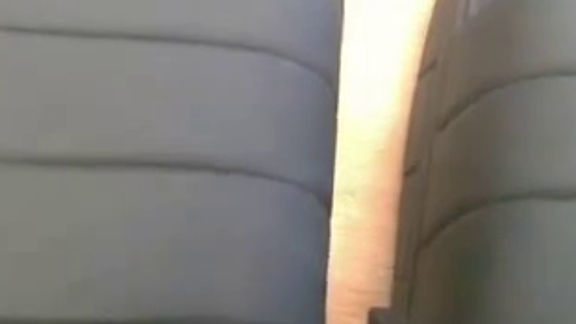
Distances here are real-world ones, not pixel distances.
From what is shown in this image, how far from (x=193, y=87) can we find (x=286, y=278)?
3.6 cm

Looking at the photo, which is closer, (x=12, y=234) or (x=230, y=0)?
(x=12, y=234)

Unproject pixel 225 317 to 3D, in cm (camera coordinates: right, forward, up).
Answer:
(-1.0, 9.1, -2.4)

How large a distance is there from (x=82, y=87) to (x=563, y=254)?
0.278 ft

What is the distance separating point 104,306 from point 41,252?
0.043 ft

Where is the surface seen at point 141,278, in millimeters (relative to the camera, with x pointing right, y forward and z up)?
(-23, 91, -18)

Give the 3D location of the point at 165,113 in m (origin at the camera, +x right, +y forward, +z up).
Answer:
(-0.021, 0.102, 0.008)

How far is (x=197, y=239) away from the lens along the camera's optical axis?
3.73 inches

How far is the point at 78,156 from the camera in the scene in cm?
9.7

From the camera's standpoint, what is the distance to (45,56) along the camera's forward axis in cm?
10.3

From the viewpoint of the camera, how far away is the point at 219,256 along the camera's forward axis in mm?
94

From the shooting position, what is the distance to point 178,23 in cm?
10.9

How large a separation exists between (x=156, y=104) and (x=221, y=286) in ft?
0.11

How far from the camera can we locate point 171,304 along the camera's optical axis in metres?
0.09

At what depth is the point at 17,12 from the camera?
105 mm

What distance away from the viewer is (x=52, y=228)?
9.2 centimetres

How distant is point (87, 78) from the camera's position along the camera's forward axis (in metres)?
0.10

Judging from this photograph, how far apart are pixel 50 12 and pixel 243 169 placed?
0.04m
